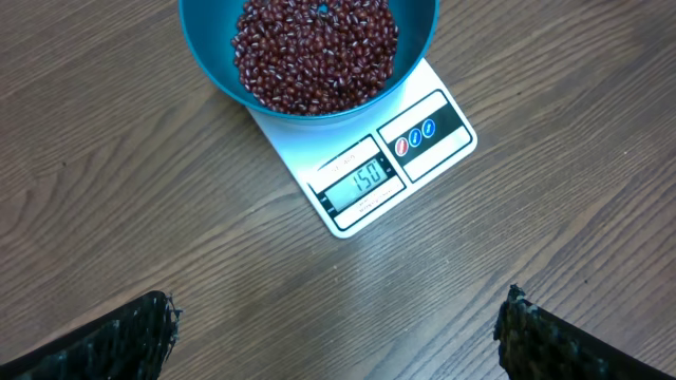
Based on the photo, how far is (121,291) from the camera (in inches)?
11.49

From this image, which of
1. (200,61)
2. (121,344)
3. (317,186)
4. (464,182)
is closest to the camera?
(121,344)

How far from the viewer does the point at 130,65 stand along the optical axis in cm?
31.8

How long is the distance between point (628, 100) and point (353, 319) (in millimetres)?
328

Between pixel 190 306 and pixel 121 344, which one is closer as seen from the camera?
pixel 121 344

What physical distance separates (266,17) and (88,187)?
0.217 metres

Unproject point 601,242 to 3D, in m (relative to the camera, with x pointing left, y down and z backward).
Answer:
(-0.235, 0.046, -0.304)

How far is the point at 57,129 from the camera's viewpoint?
12.18 inches

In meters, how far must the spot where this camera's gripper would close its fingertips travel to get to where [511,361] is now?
0.048

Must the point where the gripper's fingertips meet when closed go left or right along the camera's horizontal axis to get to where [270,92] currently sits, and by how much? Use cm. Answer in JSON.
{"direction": "left", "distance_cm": 5.1}

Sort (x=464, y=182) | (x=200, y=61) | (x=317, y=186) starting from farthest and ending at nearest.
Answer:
(x=464, y=182)
(x=317, y=186)
(x=200, y=61)

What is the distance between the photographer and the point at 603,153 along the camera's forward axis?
1.031 ft

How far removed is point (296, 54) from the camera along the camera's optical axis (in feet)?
0.860

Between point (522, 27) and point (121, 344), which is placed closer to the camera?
point (121, 344)

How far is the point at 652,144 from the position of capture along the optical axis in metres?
0.316

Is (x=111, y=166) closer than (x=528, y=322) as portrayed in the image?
No

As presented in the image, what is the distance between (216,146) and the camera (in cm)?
30.9

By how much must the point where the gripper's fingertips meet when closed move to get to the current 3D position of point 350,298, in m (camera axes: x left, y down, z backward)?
(-0.010, 0.058, -0.199)

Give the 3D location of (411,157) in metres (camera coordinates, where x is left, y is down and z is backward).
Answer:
(-0.061, -0.028, -0.293)

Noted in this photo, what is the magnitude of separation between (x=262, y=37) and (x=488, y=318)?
299mm

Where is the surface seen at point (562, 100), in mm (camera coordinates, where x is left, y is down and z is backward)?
(-210, -85, -320)

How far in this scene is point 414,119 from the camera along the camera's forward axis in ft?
0.964

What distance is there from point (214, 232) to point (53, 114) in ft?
0.615

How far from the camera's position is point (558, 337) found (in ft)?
0.237

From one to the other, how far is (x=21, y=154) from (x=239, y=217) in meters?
0.206

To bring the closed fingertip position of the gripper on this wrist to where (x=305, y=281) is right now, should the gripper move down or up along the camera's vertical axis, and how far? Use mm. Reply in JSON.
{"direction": "down", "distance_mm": 44}
